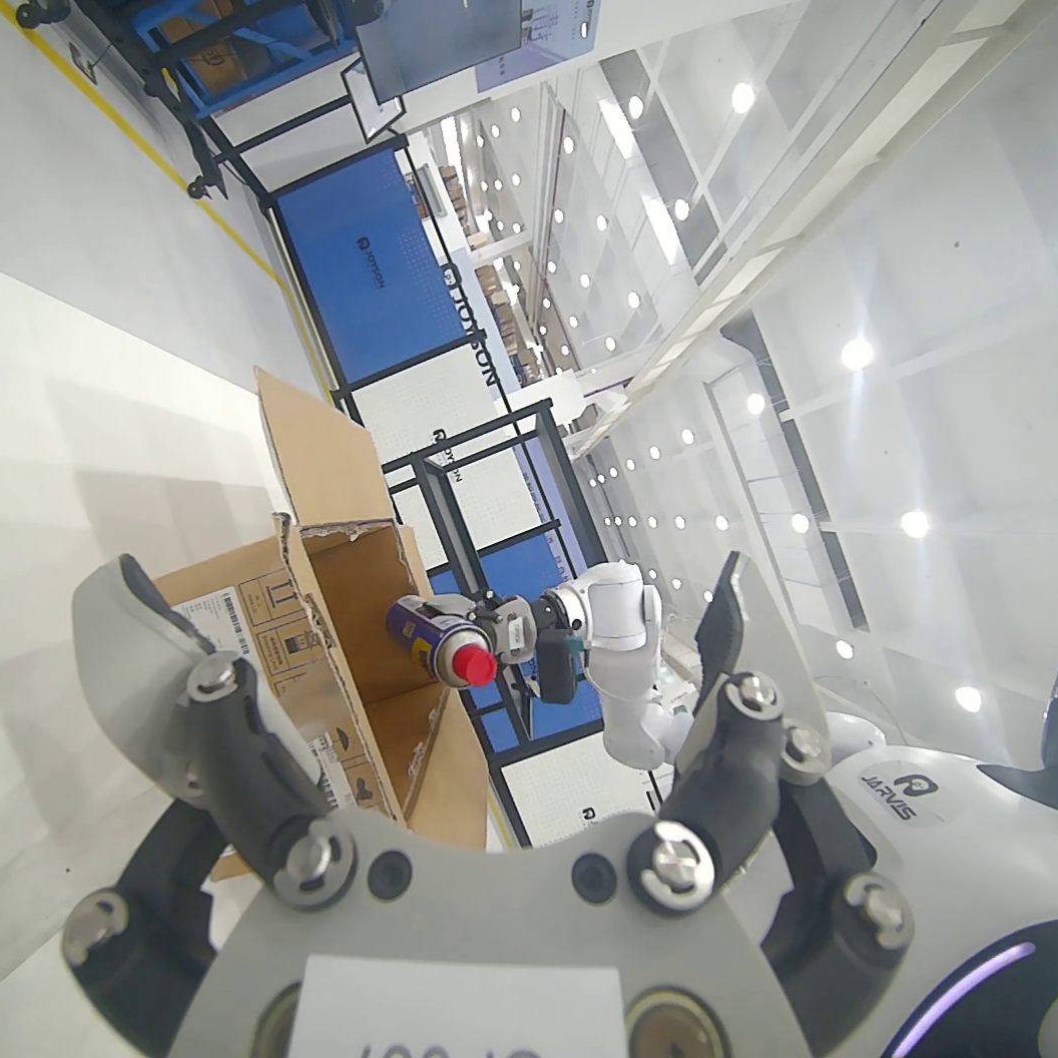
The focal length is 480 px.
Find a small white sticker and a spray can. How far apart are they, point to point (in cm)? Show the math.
Small white sticker: pixel (360, 1008), depth ≈ 4.8 cm
Spray can: pixel (445, 644), depth ≈ 45.8 cm
Gap in the image plane ≈ 6.1 cm
Depth gap = 45.8 - 4.8 = 41.0 cm
Straight-line distance = √(gap in the image plane² + depth gap²) = √(6.1² + 41.0²) = 41.5 cm
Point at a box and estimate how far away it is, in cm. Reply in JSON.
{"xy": [347, 560], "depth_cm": 59.4}
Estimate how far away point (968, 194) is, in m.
2.953
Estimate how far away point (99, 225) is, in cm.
148.0
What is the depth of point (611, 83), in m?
3.999
